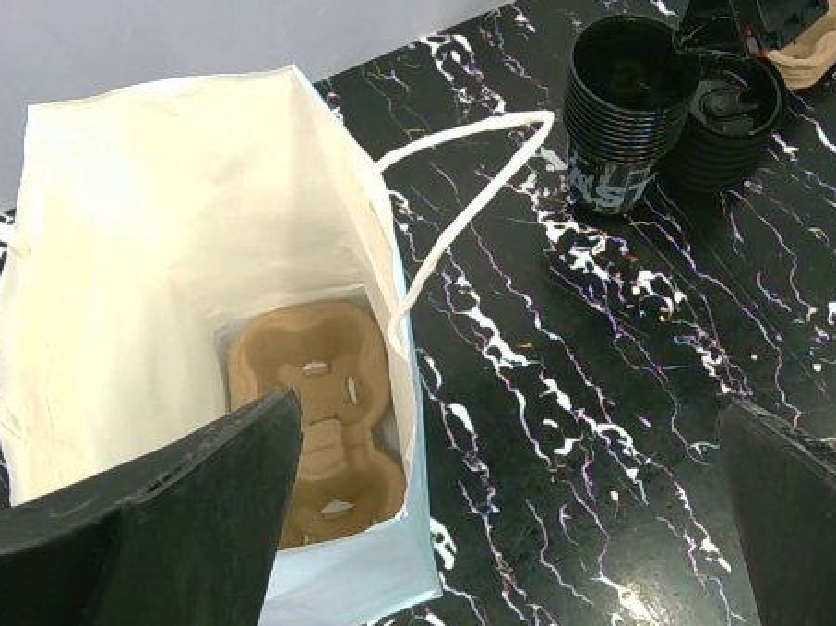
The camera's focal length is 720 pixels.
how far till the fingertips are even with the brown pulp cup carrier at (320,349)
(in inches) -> 9.5 in
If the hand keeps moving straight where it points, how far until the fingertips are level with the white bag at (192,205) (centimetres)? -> 20.6 cm
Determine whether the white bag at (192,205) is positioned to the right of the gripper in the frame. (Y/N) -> N
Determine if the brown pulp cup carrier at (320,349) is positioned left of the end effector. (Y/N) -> Y
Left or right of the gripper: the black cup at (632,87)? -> right
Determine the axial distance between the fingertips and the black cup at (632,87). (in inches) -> 16.0 in
